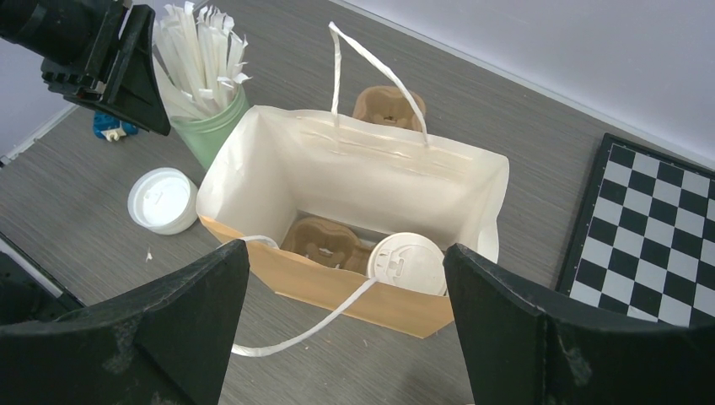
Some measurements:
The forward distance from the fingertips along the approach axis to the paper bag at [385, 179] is 17.1 cm.
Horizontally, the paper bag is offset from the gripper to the right.
